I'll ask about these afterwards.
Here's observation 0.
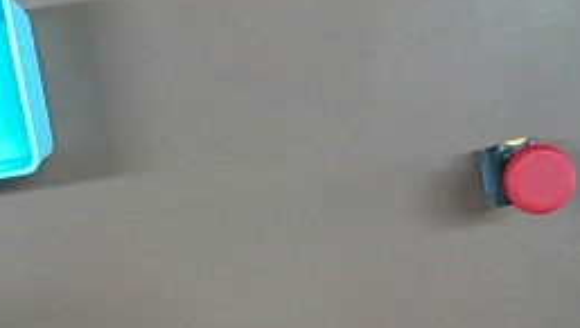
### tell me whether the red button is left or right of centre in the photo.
Right

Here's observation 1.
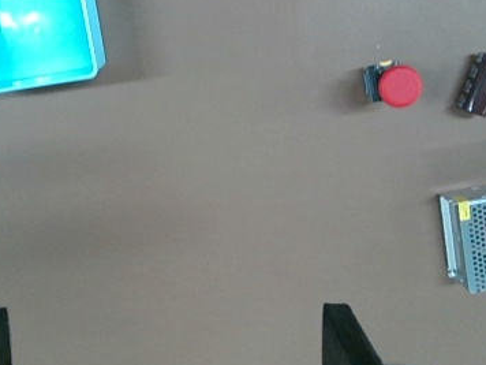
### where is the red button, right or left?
Right

